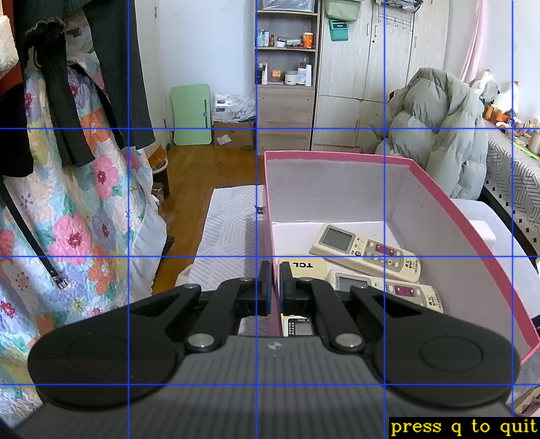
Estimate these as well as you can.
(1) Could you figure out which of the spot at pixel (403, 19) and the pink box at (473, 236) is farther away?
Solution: the spot at pixel (403, 19)
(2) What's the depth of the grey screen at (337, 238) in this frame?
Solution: 30.6 centimetres
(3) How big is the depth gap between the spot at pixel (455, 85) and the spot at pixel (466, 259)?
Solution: 48.6 centimetres
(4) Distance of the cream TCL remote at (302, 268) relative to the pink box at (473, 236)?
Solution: 18.6 centimetres
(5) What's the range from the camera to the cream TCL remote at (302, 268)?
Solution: 26.6 centimetres
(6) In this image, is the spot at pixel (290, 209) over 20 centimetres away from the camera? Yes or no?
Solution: yes
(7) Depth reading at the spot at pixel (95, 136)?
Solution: 71.7 centimetres
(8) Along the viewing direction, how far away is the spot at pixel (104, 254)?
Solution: 68.3 centimetres
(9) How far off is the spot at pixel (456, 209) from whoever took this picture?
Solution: 21.9 centimetres
